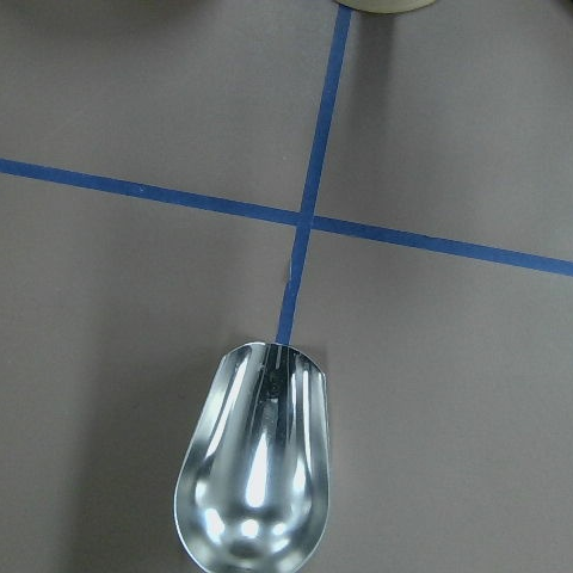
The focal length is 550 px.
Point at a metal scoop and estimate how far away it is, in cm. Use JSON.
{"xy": [252, 484], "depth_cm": 35.6}
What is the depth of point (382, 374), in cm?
38.8
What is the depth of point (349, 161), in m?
0.394
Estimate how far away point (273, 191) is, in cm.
39.3
